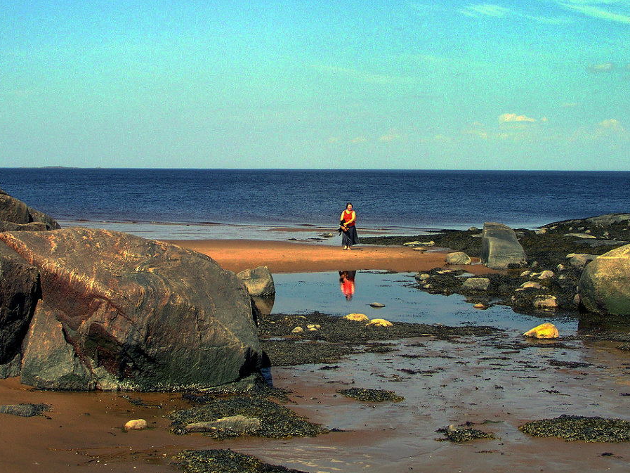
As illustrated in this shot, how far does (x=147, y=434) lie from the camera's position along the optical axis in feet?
22.1

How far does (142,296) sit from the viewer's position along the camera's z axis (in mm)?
7687

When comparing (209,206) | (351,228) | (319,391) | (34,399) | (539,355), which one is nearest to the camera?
(34,399)

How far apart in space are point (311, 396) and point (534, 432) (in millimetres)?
2766

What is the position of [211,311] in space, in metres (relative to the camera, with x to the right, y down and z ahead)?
(-1.33, 0.96, 8.30)

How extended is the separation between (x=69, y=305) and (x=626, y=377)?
780cm

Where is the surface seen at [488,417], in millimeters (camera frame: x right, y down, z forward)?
(2073, 2161, 7837)

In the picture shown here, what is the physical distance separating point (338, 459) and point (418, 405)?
2117mm

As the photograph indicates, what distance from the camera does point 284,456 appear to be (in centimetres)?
639

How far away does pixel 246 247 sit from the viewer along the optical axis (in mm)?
25760

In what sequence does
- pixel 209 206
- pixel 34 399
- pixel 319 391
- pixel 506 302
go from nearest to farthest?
pixel 34 399
pixel 319 391
pixel 506 302
pixel 209 206

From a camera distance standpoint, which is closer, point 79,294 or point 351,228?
point 79,294

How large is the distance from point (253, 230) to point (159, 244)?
91.9 feet

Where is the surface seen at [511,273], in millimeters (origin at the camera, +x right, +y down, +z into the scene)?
(5970, 1115, 20004)

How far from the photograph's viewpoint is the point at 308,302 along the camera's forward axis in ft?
50.0

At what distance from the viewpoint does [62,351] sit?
308 inches

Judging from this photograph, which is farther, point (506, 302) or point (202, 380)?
point (506, 302)

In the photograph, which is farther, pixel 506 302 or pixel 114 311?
pixel 506 302

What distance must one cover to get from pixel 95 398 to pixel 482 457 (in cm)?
447

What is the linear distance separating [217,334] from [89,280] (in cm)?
170

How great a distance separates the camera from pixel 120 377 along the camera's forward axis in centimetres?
796

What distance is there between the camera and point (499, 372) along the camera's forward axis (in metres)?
9.77

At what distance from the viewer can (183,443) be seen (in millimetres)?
6552
